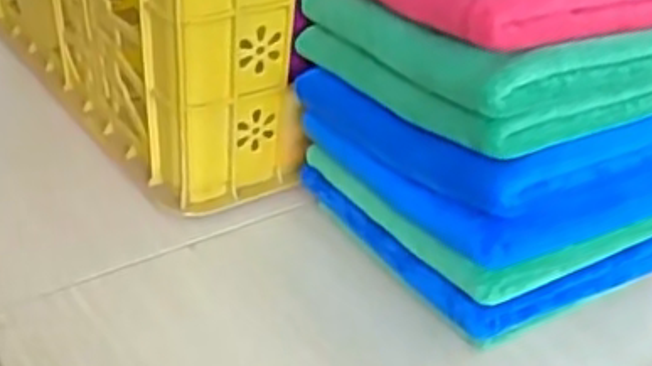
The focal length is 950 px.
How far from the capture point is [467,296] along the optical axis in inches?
20.22

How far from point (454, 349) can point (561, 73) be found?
6.55 inches

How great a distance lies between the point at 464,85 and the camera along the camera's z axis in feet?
1.549

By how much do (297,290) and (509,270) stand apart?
13.2 centimetres

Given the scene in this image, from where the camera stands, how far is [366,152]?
55.9cm

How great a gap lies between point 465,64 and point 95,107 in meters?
0.341

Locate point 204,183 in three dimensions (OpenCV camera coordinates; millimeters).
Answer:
(-80, 0, 621)

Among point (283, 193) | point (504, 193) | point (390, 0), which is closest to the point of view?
point (504, 193)

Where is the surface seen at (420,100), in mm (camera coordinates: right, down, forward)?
(50, -44, 506)

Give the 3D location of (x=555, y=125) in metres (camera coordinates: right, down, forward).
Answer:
(0.117, -0.029, 0.489)

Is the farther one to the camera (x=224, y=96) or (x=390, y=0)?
(x=224, y=96)

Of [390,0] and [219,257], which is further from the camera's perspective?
[219,257]

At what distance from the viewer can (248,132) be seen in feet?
2.041

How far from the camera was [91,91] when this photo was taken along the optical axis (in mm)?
702

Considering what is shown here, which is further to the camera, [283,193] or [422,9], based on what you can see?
[283,193]

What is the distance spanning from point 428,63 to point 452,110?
0.091 ft

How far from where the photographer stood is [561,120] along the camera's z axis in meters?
0.489

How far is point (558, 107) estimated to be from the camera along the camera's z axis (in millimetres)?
483

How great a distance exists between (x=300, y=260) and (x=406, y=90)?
5.33 inches

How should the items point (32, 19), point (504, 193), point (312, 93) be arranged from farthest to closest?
point (32, 19)
point (312, 93)
point (504, 193)

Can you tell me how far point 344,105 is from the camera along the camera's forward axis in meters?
0.562

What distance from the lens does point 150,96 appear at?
1.970 feet

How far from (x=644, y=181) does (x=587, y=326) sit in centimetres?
9.4
